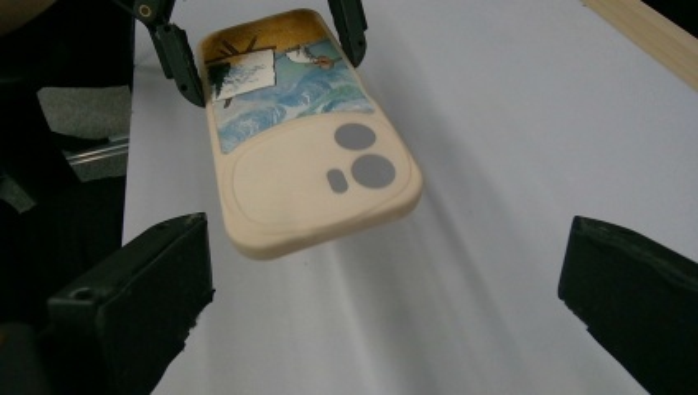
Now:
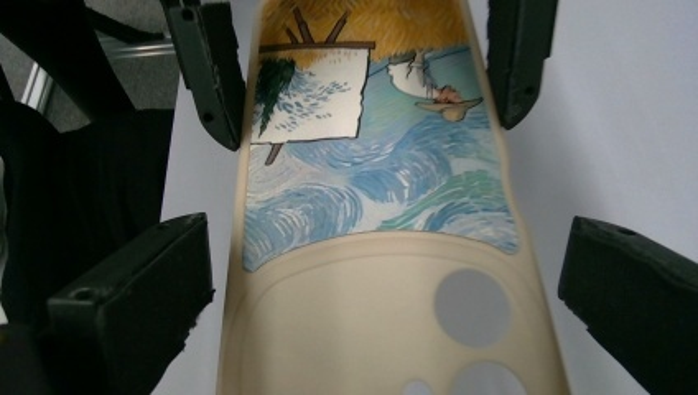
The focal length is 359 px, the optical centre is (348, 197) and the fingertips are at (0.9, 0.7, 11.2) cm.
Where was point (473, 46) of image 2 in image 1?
[331, 37]
